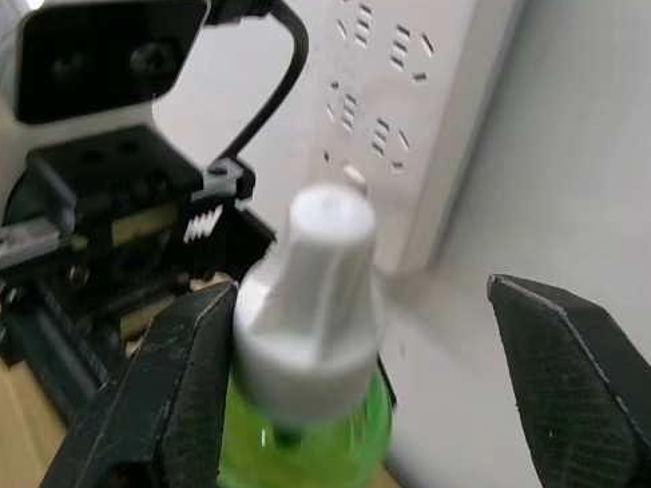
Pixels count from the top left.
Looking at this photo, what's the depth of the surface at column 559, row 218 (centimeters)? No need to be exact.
Approx. 22 cm
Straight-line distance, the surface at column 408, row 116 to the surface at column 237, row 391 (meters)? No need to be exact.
Approx. 0.16 m
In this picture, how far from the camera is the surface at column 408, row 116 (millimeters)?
Approx. 226 mm
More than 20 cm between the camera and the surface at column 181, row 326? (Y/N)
N
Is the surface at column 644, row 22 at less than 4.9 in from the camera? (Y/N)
N
